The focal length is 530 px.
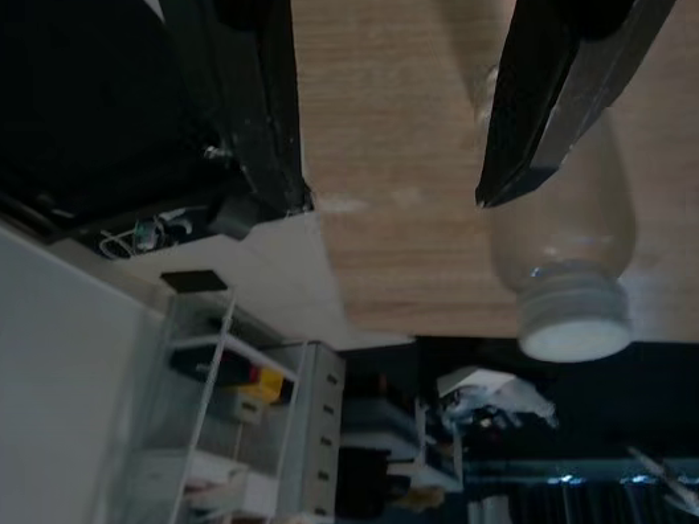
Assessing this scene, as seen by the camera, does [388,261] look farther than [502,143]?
Yes

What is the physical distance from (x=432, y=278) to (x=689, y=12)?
0.218m

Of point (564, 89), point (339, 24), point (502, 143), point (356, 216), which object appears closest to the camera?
point (564, 89)

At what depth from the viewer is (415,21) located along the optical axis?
0.642ft

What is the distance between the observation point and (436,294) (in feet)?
1.274

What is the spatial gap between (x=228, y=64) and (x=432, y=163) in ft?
0.673

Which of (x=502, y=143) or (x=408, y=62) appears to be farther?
(x=408, y=62)

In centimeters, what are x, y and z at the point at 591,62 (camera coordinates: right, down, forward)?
(3.0, -2.5, 6.5)

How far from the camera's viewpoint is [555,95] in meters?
0.070

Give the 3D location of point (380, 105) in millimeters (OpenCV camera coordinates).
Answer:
(14, -69, 231)

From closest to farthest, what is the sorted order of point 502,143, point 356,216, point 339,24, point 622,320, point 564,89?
point 564,89, point 502,143, point 622,320, point 339,24, point 356,216

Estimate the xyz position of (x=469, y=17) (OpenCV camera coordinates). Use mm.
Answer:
(44, -89, 192)

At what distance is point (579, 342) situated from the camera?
0.141 m

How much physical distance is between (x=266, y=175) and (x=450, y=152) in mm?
183

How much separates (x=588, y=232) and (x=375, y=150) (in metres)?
0.131

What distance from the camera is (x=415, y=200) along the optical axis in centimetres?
29.1

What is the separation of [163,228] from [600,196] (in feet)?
4.300

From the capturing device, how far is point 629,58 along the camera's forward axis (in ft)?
0.216

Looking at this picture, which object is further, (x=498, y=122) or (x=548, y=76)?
(x=498, y=122)

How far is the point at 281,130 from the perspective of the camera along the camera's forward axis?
0.261 feet

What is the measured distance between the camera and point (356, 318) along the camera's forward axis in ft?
1.423

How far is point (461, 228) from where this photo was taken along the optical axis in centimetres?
31.4

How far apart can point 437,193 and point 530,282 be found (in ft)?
0.496
